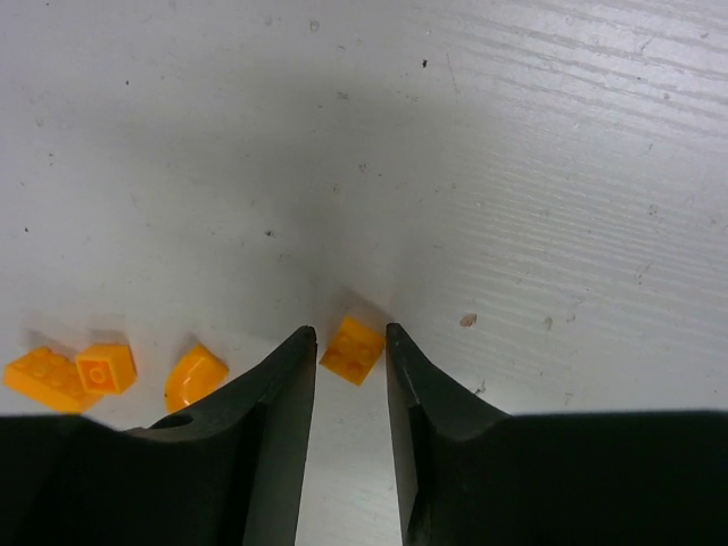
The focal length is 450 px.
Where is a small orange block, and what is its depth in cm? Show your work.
Location: (43, 375)
Edge pixels: (15, 361), (95, 401)
Span in the image = √((95 − 15)² + (401 − 361)²) = 89 px
Actual span ≈ 3.2 cm
Depth = focal length × actual span ÷ span in the image = 450 × 3.2 ÷ 89 = 16.2 cm
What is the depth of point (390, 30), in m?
0.120
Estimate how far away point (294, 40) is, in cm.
12.5
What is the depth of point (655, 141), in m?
0.117
